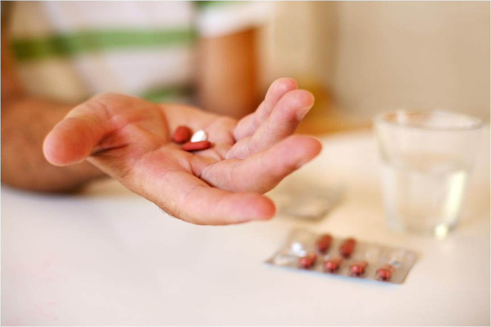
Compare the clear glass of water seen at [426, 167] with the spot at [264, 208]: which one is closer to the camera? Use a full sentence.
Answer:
Comparing the clear glass of water seen at [426, 167] with the spot at [264, 208], the nearer to the camera is the spot at [264, 208].
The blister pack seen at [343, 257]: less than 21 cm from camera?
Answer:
No
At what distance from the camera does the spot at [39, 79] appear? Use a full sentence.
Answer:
The distance from the camera to the spot at [39, 79] comes out to 78.2 cm.
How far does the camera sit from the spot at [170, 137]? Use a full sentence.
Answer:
From the lens, the spot at [170, 137] is about 48.1 cm away.
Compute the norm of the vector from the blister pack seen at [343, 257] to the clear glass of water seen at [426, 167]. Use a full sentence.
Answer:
The straight-line distance between the blister pack seen at [343, 257] and the clear glass of water seen at [426, 167] is 9.5 cm.
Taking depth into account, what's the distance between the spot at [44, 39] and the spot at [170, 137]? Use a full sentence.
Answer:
The distance separating the spot at [44, 39] and the spot at [170, 137] is roughly 35.1 cm.
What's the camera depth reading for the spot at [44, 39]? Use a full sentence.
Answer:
The spot at [44, 39] has a depth from the camera of 77.7 cm.
